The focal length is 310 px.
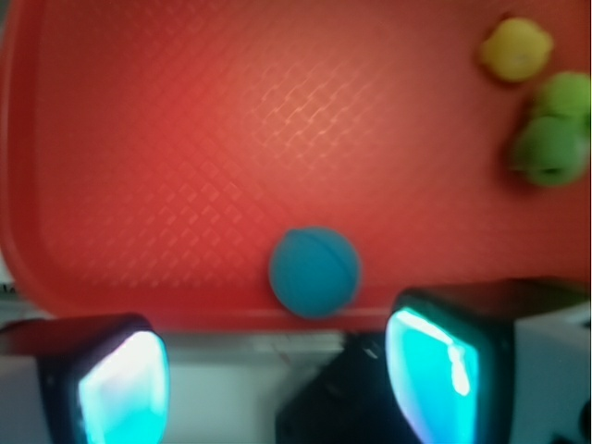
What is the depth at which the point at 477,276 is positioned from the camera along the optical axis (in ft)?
0.550

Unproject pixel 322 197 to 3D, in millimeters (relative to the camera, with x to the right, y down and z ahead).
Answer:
(22, -16, 166)

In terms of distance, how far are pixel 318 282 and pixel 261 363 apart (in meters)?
0.057

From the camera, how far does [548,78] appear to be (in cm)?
16.2

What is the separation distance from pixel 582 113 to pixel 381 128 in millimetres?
99

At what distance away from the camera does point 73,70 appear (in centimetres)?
16.2

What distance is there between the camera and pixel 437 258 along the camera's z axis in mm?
167

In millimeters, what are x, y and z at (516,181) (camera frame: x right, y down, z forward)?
(134, -25, 165)

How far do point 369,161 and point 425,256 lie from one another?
0.200ft

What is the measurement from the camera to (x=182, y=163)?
0.166 m

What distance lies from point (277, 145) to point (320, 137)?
2.4cm

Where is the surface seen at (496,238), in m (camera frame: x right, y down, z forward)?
(0.122, 0.007, 0.167)

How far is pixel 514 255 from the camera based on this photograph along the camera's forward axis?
0.549 ft

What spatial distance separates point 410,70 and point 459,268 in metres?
0.113

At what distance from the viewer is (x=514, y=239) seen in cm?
16.7

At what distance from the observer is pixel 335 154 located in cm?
16.5

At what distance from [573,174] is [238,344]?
18.9cm

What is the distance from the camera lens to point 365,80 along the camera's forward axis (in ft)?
0.538
